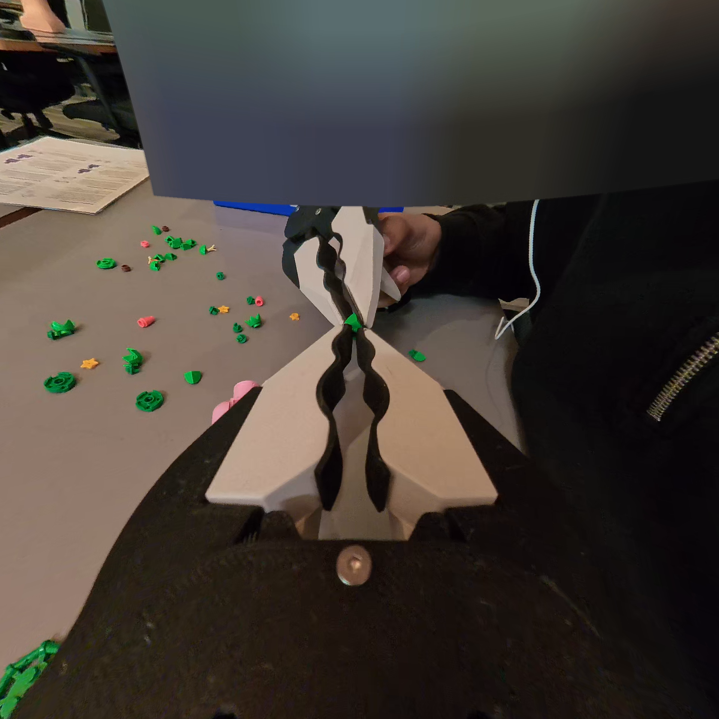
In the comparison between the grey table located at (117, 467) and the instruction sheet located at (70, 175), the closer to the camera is the grey table.
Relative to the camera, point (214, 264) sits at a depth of 34.5 cm.
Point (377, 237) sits 17.6 cm from the camera.
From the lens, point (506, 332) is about 33.7 cm away.
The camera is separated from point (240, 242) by 38.6 cm.
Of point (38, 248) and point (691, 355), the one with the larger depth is point (38, 248).
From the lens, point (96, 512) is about 16.3 cm away.
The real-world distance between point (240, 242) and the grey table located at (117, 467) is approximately 29.7 cm.
